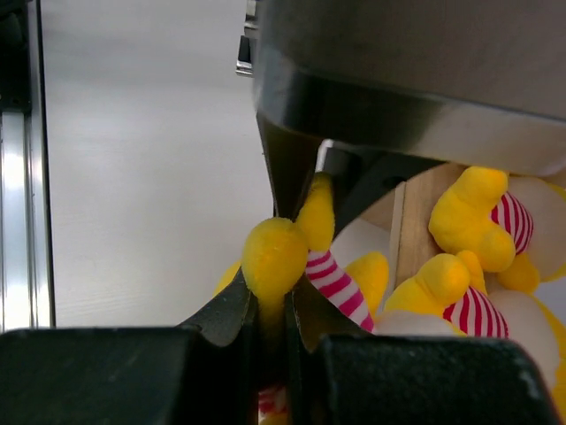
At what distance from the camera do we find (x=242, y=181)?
0.54 meters

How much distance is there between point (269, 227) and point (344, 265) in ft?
1.56

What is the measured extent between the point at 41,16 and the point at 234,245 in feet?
1.39

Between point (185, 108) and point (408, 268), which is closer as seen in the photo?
point (408, 268)

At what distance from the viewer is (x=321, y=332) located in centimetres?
7.3

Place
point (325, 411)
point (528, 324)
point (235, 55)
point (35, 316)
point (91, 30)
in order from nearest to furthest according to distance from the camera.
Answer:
point (325, 411), point (528, 324), point (35, 316), point (91, 30), point (235, 55)

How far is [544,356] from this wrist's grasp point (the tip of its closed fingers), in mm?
253

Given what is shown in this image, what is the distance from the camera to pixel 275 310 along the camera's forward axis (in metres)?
0.09

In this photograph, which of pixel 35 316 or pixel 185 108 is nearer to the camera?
pixel 35 316

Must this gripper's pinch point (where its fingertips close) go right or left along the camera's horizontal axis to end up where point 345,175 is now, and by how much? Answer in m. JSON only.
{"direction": "right", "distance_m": 0.029}

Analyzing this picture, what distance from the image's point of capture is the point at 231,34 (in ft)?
2.03

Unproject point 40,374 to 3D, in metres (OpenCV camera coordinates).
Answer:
(-0.022, 0.015, 0.031)

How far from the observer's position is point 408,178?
0.12 metres

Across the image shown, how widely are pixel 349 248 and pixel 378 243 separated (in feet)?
0.21

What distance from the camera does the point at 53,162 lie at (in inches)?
17.05

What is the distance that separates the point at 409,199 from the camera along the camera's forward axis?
0.37 meters

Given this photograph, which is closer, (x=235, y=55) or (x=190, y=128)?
(x=190, y=128)

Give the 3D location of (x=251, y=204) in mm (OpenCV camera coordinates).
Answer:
(-48, -17, 531)

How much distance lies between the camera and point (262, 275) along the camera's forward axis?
10.1cm

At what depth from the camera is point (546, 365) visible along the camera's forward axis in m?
0.26

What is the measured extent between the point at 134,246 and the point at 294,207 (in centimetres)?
35.9

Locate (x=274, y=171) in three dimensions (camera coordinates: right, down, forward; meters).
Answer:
(-0.003, -0.016, 0.123)

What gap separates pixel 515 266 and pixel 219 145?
0.41 m

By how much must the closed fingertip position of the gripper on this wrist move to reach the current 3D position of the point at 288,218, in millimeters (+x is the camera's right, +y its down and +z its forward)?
(6, -19, 1)

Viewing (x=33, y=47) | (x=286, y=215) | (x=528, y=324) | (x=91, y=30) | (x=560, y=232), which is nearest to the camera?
(x=286, y=215)

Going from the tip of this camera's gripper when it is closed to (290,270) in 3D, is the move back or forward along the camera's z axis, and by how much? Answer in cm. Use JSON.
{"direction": "back", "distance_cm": 4.6}

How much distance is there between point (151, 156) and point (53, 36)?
21.6 centimetres
